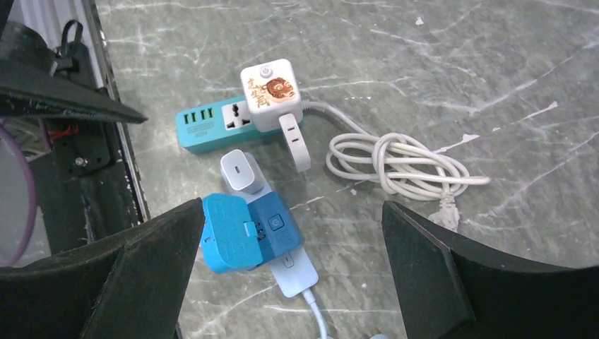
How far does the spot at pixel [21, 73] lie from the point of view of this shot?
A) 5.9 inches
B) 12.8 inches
A
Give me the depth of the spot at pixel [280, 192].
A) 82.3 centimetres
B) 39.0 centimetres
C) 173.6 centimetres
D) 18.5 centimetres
B
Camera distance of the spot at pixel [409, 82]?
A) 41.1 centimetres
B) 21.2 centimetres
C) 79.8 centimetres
A
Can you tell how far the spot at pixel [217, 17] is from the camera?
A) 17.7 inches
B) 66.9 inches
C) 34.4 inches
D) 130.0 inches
A
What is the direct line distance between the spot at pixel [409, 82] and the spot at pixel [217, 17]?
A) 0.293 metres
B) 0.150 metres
A
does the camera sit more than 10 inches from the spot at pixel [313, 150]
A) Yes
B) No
A
